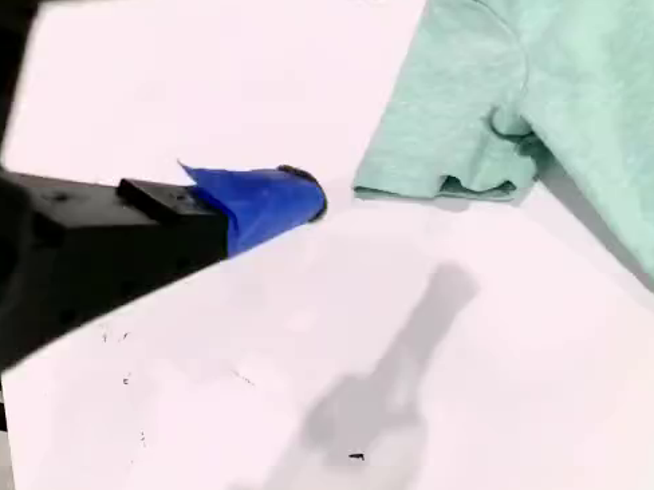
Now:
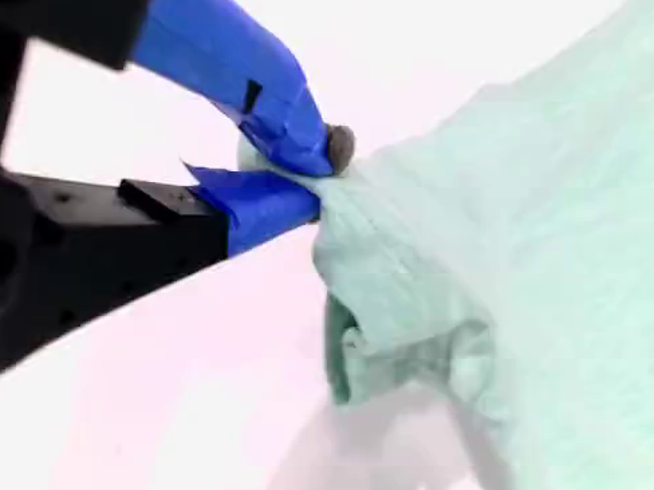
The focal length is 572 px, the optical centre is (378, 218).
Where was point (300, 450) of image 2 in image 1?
[284, 284]
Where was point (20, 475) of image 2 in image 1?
[33, 371]
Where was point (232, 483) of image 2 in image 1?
[228, 324]
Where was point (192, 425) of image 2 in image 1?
[190, 292]
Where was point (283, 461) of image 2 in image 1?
[270, 296]
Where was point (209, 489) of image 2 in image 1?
[209, 333]
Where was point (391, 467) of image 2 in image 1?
[358, 274]
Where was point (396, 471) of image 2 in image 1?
[361, 276]
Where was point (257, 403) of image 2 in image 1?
[246, 262]
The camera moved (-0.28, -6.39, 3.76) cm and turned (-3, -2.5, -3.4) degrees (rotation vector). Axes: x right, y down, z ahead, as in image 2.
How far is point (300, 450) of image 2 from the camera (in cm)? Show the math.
Same point in image 1: (284, 284)
Lens distortion: too large to triangulate
Depth by eye ≈ 17.7 cm
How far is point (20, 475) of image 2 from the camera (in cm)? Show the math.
Same point in image 1: (33, 371)
Lens distortion: too large to triangulate
Depth by eye ≈ 24.7 cm
